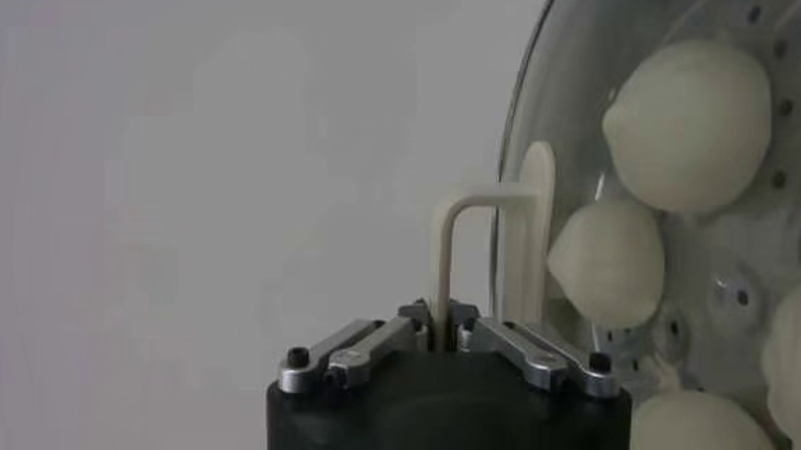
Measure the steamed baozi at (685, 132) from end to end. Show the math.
Physical size: about 7.4 cm
Endpoints: (649, 206), (730, 44)
Size in the image = sqrt((730 - 649)^2 + (206 - 44)^2) = 181 px
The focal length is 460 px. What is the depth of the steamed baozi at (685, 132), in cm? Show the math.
Depth = focal length * physical size / size in the image = 460 * 7.4 / 181 = 18.8 cm
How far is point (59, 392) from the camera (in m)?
0.461
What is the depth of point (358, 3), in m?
0.430
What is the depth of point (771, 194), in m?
0.184
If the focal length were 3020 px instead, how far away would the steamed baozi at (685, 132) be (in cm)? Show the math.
Depth = focal length * physical size / size in the image = 3020 * 7.4 / 181 = 123.5 cm
